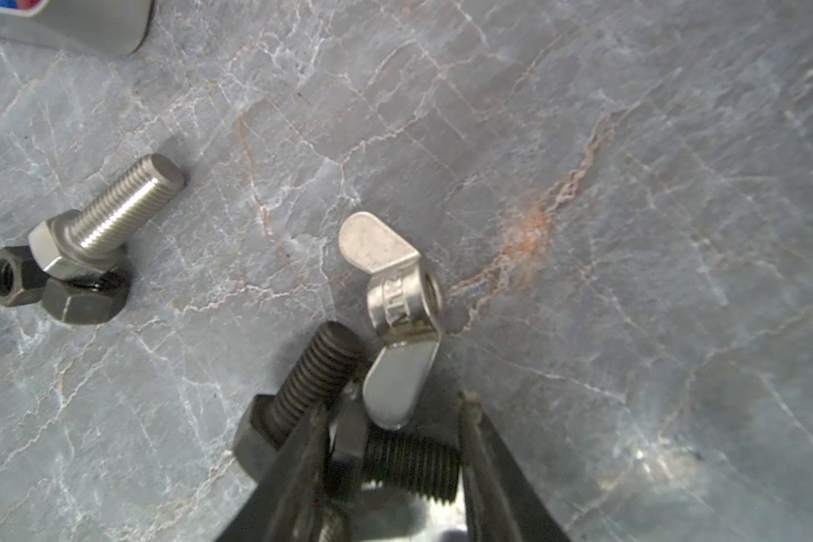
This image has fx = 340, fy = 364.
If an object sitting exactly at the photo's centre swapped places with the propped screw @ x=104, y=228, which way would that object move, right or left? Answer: left
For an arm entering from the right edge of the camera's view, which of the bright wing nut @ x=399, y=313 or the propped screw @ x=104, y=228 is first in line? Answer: the bright wing nut
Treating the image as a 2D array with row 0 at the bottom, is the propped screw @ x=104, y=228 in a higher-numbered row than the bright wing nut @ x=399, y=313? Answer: yes
